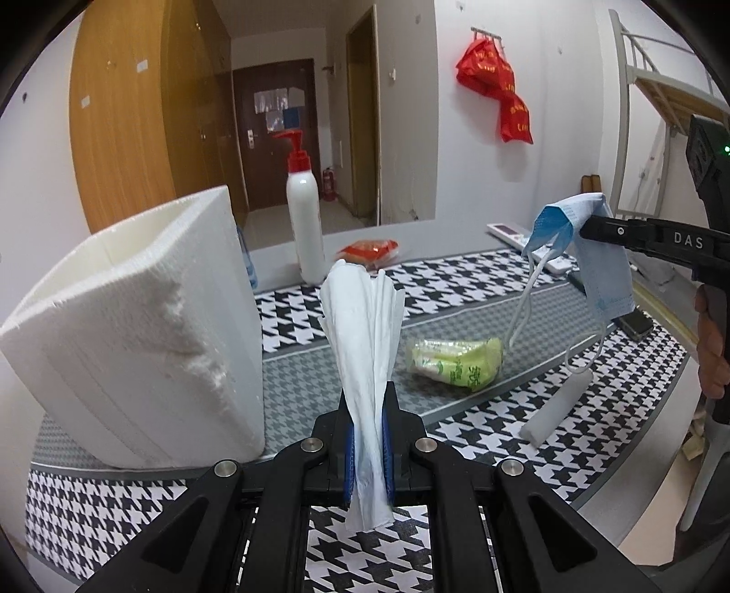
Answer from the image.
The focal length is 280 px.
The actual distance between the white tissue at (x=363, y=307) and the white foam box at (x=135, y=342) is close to 10.9 cm.
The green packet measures 3.6 cm across.
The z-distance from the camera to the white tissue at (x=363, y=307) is 12.6 cm.
